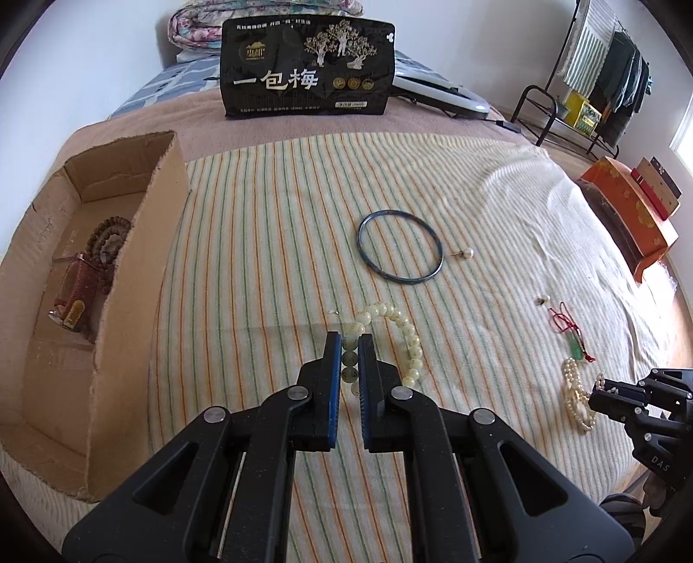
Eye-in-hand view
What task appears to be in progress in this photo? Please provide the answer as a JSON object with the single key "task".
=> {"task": "picking up jewellery from a striped cloth, possibly to place it in a box"}
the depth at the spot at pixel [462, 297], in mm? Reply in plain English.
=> The distance between the lens and the spot at pixel [462, 297] is 186 millimeters.
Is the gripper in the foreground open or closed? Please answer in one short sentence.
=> The gripper is nearly closed, with only a narrow gap between its jaws.
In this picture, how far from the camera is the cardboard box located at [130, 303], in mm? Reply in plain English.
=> The scene depth at the cardboard box located at [130, 303] is 107 millimeters.
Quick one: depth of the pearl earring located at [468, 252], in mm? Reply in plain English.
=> The estimated depth of the pearl earring located at [468, 252] from the camera is 205 millimeters.
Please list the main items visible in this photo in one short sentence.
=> The photo shows a cardboard box, a black packet, a dark bangle, beaded bracelets, small pearl-like pieces, a red and green charm, and a clothes rack in the background.
